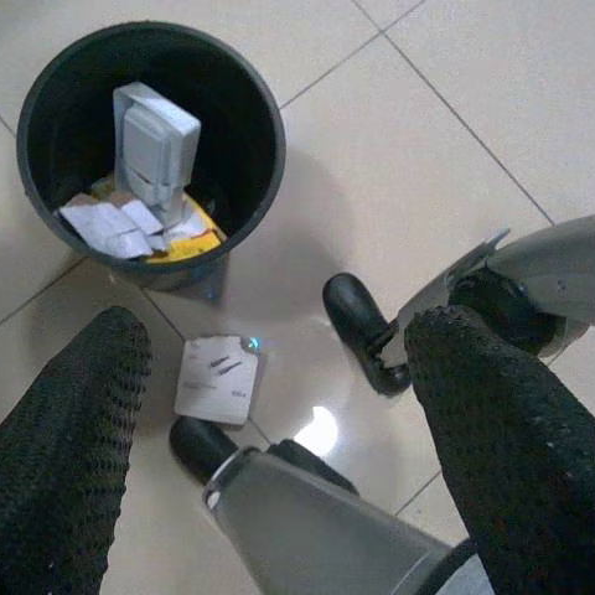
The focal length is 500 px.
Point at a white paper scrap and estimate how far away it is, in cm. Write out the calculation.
Position in the image: (220, 378)
Edge pixels: (211, 421), (225, 336)
Size in the image = √((225 - 211)² + (421 - 336)²) = 86 px
Physical size ≈ 11.2 cm
Depth = focal length × physical size / size in the image = 500 × 11.2 / 86 = 65.1 cm
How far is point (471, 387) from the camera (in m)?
0.079
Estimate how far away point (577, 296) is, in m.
0.322
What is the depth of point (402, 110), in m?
0.762
